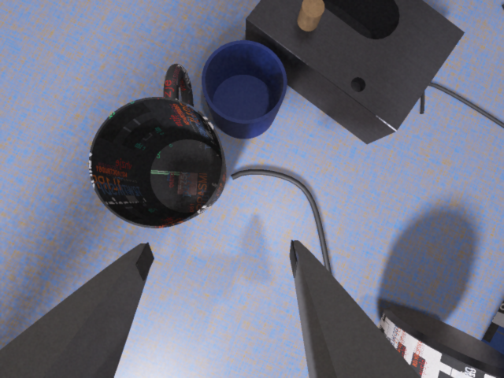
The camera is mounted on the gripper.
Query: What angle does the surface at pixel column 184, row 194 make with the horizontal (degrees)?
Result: 0 deg
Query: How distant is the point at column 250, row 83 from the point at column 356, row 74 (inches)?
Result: 3.8 in
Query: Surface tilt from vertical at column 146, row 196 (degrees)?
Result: 4 deg
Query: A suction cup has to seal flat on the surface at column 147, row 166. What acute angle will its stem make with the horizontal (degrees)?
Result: 6 deg
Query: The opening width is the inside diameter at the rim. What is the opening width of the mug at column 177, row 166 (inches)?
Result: 3.1 in
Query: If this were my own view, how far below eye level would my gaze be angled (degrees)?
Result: 86 deg
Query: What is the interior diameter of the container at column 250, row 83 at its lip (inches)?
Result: 2.5 in
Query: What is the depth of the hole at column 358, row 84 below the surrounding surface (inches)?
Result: 0.3 in
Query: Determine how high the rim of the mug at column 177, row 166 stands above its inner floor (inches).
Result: 3.1 in
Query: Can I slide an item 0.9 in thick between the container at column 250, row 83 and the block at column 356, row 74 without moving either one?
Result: no
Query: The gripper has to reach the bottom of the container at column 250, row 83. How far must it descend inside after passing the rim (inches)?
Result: 1.7 in
